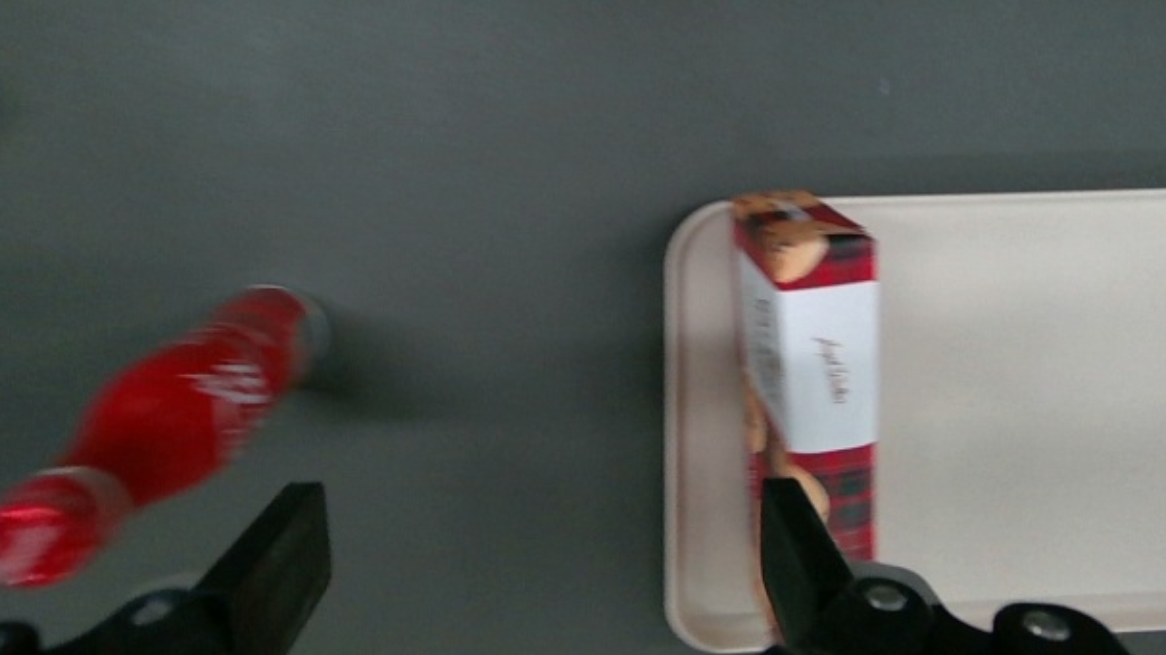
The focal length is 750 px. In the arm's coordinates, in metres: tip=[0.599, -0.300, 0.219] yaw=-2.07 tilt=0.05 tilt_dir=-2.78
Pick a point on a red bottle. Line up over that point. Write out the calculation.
Red bottle: pixel (168, 427)
Going straight down, the gripper lands at: (549, 253)
Offset right in the image ≈ -0.135 m
Offset up in the image ≈ -0.030 m
Image right, in the arm's axes = (cos(yaw), sin(yaw)) = (cos(-2.07), sin(-2.07)) = (-0.479, -0.878)
Image up, in the arm's axes = (-sin(yaw), cos(yaw)) = (0.878, -0.479)
Move = offset right * image right + offset up * image up = -0.135 * (-0.479, -0.878) + (-0.030) * (0.878, -0.479) = (0.038, 0.133) m
New position = tip + move = (0.599, -0.300) + (0.038, 0.133) = (0.637, -0.167) m
Length of the move = sqrt(0.038^2 + 0.133^2) = 0.138 m
Already lined up (within 0.02 m)? 0.138 >= 0.02, so no
